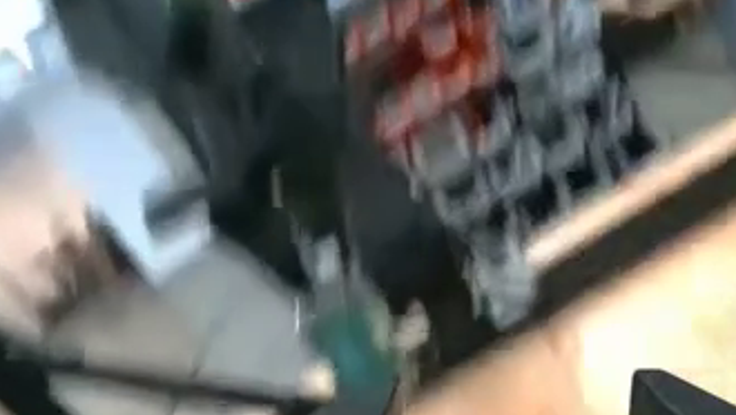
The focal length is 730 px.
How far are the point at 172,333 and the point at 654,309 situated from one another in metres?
4.560

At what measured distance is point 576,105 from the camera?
2.206 m

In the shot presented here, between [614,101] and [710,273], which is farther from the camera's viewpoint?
[614,101]

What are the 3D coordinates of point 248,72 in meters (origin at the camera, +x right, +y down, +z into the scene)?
(-0.069, -0.079, 0.446)

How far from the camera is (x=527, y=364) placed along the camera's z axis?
58.9 cm

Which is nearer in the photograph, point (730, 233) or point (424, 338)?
point (730, 233)

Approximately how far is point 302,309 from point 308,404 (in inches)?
8.06

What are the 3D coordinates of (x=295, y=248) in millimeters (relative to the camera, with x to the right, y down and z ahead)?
(-44, 27, 459)

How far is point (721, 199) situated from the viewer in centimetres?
60.9

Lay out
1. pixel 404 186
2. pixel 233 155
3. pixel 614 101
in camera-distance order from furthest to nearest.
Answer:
pixel 614 101 > pixel 404 186 > pixel 233 155

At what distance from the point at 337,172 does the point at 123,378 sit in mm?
313

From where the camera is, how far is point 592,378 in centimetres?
51.3

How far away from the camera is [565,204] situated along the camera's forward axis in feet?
7.441

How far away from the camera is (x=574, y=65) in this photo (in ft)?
7.147

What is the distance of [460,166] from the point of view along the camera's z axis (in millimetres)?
2279

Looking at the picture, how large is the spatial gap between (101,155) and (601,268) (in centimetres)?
472.4

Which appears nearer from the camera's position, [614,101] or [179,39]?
[179,39]

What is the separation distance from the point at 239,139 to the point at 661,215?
0.402 meters

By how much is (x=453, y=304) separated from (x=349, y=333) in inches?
7.58

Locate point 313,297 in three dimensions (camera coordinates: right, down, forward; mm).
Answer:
(-35, 60, 475)

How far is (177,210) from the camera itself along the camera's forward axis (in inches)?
16.48

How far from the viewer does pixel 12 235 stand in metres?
4.996

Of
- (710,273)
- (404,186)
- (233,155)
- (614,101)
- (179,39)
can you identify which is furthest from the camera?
(614,101)
